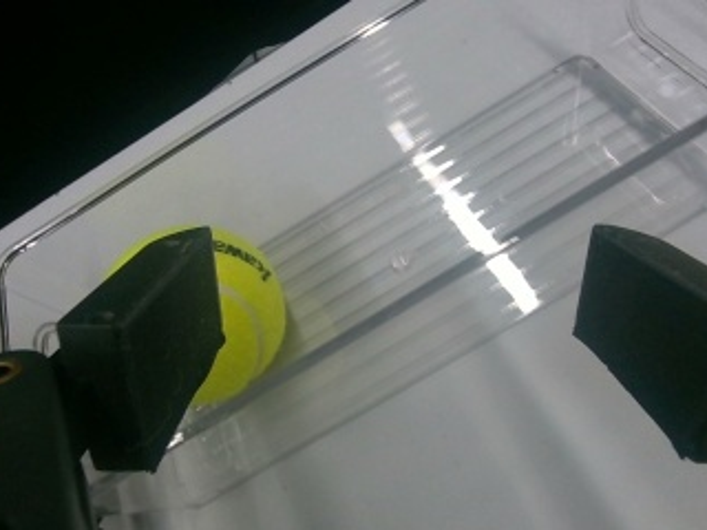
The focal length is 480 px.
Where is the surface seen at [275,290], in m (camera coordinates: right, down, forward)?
(-0.030, 0.010, 0.183)

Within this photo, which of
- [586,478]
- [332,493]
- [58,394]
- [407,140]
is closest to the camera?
[58,394]

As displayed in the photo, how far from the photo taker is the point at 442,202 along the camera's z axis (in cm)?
21.4

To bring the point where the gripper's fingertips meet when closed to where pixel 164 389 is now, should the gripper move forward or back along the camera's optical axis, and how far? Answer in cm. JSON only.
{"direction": "back", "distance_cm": 3.4}

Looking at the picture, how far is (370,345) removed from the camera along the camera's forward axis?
197mm

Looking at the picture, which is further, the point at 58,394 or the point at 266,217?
the point at 266,217

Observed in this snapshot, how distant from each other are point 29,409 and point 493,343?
0.511 ft

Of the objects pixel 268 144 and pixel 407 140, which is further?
pixel 268 144

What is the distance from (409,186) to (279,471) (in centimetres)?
13.5

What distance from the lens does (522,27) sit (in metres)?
0.243

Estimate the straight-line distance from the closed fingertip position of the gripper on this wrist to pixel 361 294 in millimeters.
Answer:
96

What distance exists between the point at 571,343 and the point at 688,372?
108 mm

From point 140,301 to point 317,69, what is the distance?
23.5cm

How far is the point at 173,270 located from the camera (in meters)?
0.084

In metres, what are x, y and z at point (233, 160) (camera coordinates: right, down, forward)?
(-0.065, -0.057, 0.261)

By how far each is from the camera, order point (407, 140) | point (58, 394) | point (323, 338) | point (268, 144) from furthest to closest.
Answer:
point (268, 144), point (407, 140), point (323, 338), point (58, 394)

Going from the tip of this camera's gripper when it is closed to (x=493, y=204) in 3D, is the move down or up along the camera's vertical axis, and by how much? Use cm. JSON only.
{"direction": "up", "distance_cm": 3.3}

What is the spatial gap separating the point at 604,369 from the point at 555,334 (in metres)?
0.020

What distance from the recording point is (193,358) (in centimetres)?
8.9

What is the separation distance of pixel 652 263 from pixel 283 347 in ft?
0.514

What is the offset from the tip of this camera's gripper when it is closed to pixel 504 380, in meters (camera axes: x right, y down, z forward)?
(0.045, 0.037, 0.065)

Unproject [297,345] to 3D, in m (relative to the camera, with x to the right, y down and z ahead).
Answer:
(-0.024, 0.035, 0.207)

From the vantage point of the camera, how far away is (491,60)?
0.240m

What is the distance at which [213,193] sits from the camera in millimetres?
252

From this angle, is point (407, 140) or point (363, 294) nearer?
point (363, 294)

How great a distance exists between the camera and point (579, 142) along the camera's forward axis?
20.5 cm

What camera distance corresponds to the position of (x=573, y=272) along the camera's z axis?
184mm
